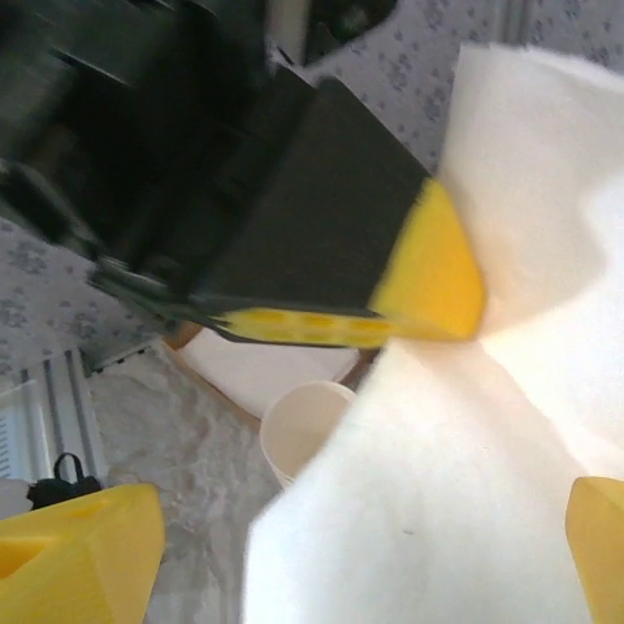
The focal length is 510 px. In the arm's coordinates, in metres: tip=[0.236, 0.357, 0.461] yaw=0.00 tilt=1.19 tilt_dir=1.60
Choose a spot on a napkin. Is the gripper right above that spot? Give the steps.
Napkin: pixel (618, 300)
Going straight down, the gripper lands: below the picture
Error right in the picture ~ 0.050 m
Error up in the picture ~ 0.028 m
Picture right, in the arm's axes = (cos(yaw), sin(yaw)) = (cos(0.00), sin(0.00)) = (1.000, 0.000)
Picture up, in the arm's axes = (-sin(yaw), cos(yaw)) = (0.000, 1.000)
Move = error right * picture right + error up * picture up = 0.050 * (1.000, 0.000) + 0.028 * (0.000, 1.000) = (0.050, 0.028) m
New position = tip + move = (0.236, 0.357) + (0.050, 0.028) = (0.286, 0.385) m
Length of the move = sqrt(0.050**2 + 0.028**2) = 0.057 m
Lined up (within 0.02 m)? 0.057 >= 0.02, so no
